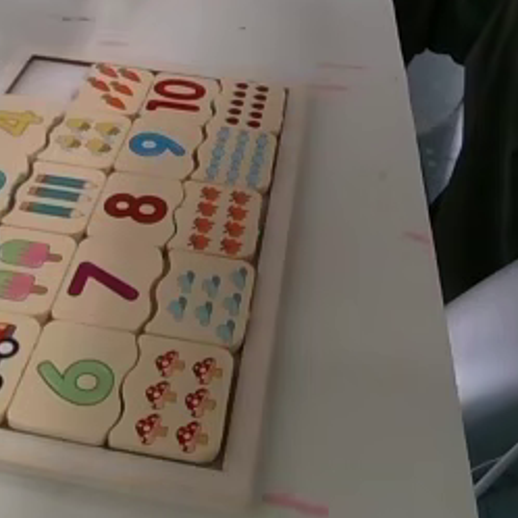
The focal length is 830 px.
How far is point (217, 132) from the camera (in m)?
0.32
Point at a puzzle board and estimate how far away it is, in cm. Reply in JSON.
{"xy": [138, 192], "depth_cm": 28.7}
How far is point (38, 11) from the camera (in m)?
0.40
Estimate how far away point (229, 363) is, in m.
0.23
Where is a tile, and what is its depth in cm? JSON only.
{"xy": [67, 398], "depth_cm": 21.6}
